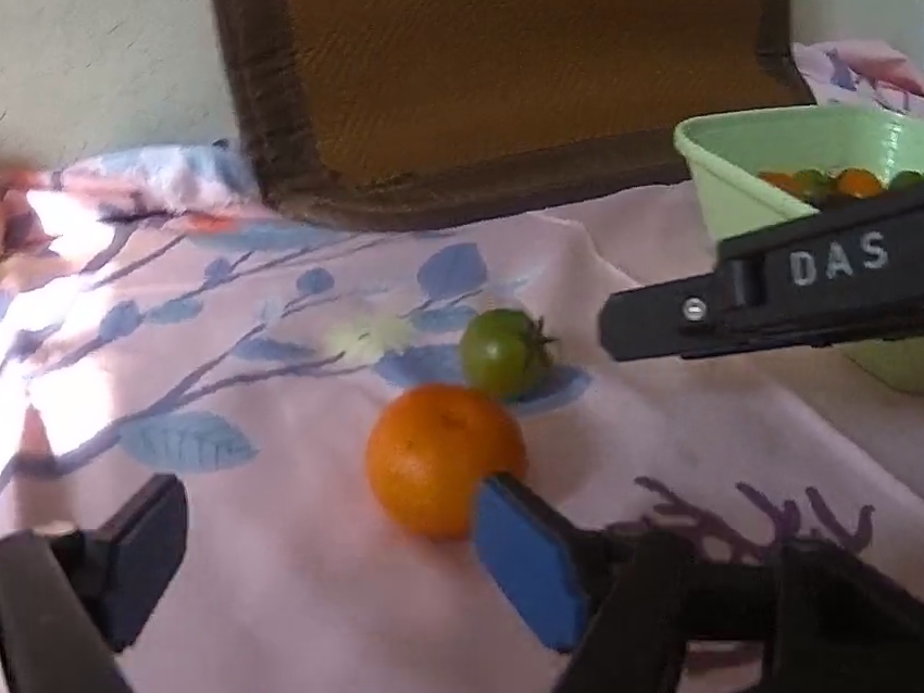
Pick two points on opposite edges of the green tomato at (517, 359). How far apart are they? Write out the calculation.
Physical span ≈ 2.9 cm
Edge pixels: (464, 330), (546, 375)
Span in the image = √((546 − 464)² + (375 − 330)²) = 94 px
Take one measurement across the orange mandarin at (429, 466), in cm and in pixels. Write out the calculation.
Physical span ≈ 4.0 cm
Edge pixels: (385, 512), (495, 400)
Span in the image = √((495 − 385)² + (512 − 400)²) = 157 px
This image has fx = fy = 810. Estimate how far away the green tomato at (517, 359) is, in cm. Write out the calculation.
Distance from the camera = focal length × physical span ÷ span in the image = 810 × 2.9 ÷ 94 = 25.0 cm
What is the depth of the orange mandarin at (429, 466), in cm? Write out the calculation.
Distance from the camera = focal length × physical span ÷ span in the image = 810 × 4.0 ÷ 157 = 20.6 cm
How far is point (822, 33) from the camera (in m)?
0.529
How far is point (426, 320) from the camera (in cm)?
29.1
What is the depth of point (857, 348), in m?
0.248
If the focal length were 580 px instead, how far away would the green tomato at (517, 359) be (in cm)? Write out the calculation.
Distance from the camera = focal length × physical span ÷ span in the image = 580 × 2.9 ÷ 94 = 17.9 cm
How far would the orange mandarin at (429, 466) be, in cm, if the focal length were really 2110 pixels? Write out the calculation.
Distance from the camera = focal length × physical span ÷ span in the image = 2110 × 4.0 ÷ 157 = 53.8 cm
